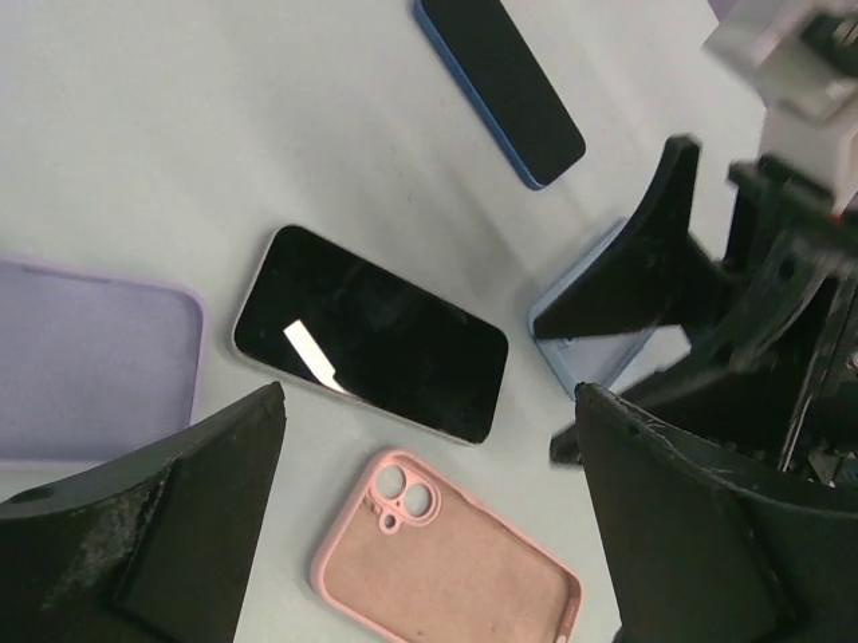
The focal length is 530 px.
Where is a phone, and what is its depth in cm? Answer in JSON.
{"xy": [331, 320], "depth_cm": 25.4}
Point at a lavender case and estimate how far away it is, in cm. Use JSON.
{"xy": [99, 351], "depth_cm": 20.7}
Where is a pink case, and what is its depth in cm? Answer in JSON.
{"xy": [445, 575], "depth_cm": 26.1}
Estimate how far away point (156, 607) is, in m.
0.08
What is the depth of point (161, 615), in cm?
8.2
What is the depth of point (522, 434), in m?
0.31
